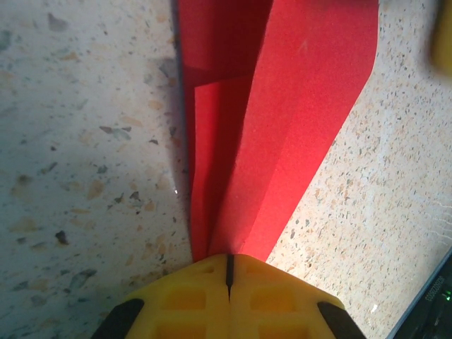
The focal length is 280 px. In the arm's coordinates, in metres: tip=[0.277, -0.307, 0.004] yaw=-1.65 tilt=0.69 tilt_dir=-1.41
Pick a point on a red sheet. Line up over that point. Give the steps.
Red sheet: at (277, 70)
Where the gripper would land: (225, 266)
Offset right in the image: about 0.018 m
Offset up in the image: about 0.064 m
Image right, in the arm's axes = (cos(yaw), sin(yaw)) = (cos(-1.65), sin(-1.65)) = (-0.079, -0.997)
Image up, in the arm's axes = (-sin(yaw), cos(yaw)) = (0.997, -0.079)
Move = offset right * image right + offset up * image up = 0.018 * (-0.079, -0.997) + 0.064 * (0.997, -0.079) = (0.062, -0.023) m
Target = tip + move = (0.277, -0.307) + (0.062, -0.023) = (0.339, -0.330) m
Length of the move = sqrt(0.062^2 + (-0.023)^2) = 0.066 m
Already lined up (within 0.02 m)? 0.066 >= 0.02, so no
